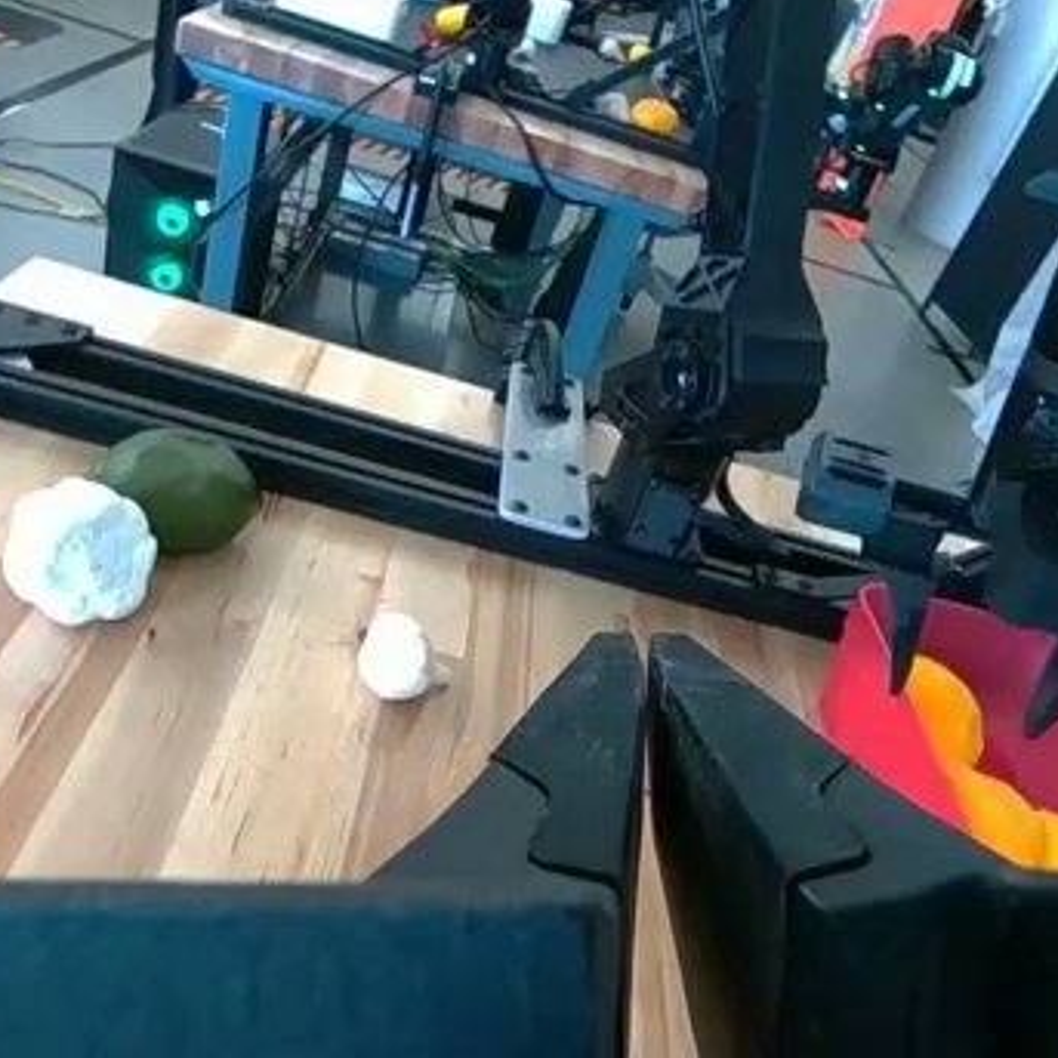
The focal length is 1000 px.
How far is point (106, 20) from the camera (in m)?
4.478
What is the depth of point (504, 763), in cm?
7.3
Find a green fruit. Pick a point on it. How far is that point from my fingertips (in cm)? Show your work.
Where the fingertips would meet: pixel (651, 686), depth ≈ 11.0 cm
Green fruit: pixel (171, 470), depth ≈ 43.6 cm
Forward = object depth - fingertip depth = 43.6 - 11.0 = 32.6 cm
Right of the fingertips ≈ -18.0 cm
Down from the fingertips ≈ -3.7 cm
Total distance = √(forward² + right² + down²) = √(32.6² + (-18.0)² + (-3.7)²) = 37.4 cm
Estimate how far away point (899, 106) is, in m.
1.441
